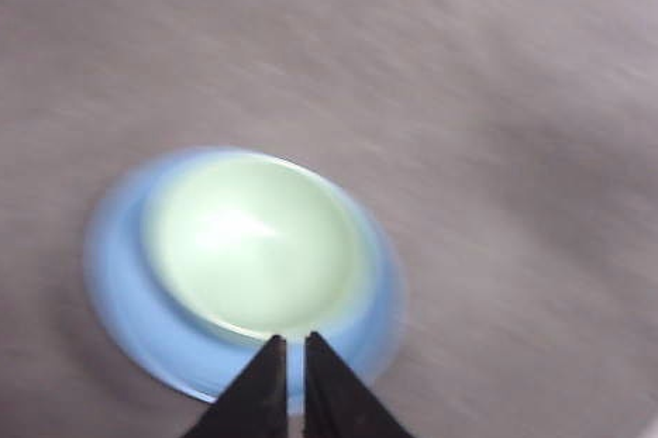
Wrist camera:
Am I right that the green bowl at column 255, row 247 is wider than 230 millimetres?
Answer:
nope
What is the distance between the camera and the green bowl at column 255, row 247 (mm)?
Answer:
459
